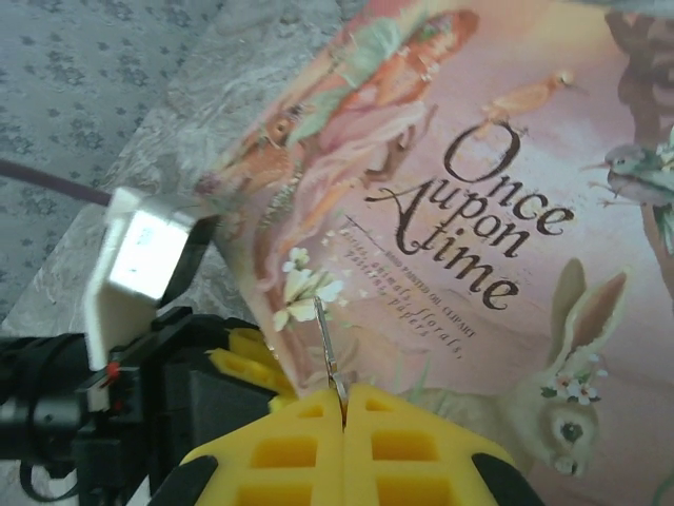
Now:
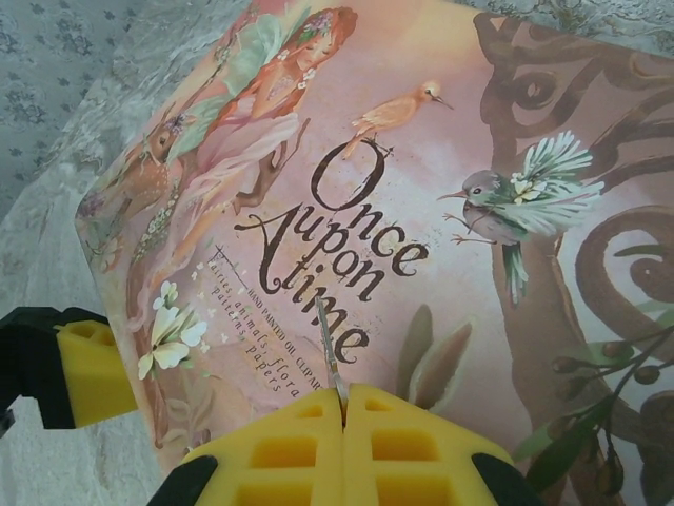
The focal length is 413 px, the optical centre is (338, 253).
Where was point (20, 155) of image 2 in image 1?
[78, 177]
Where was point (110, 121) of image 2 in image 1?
[166, 147]
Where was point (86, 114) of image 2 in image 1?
[142, 141]
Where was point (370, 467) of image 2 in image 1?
on the gripper
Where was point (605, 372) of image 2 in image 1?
out of view
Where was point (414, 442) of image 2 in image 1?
on the gripper
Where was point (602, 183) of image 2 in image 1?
out of view
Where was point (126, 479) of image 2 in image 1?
hidden
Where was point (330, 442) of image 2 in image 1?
on the gripper
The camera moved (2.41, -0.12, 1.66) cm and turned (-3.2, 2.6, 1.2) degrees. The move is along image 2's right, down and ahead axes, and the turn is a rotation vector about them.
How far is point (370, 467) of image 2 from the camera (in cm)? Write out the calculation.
Match in image 1: it moves with the camera, so can't triangulate
Depth by eye ~ 6.0 cm
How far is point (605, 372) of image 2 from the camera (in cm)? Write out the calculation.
Match in image 1: out of view, so can't triangulate
Depth by eye ~ 8.1 cm
